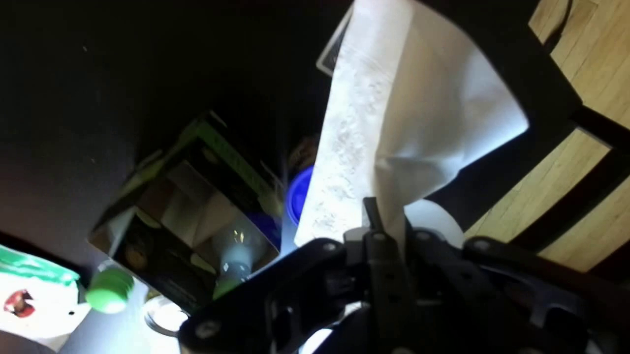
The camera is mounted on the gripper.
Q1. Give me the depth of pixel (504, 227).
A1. 155.3 cm

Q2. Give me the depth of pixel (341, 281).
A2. 12.2 cm

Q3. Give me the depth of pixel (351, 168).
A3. 16.7 cm

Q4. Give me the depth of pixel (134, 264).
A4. 23.4 cm

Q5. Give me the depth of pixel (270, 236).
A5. 29.5 cm

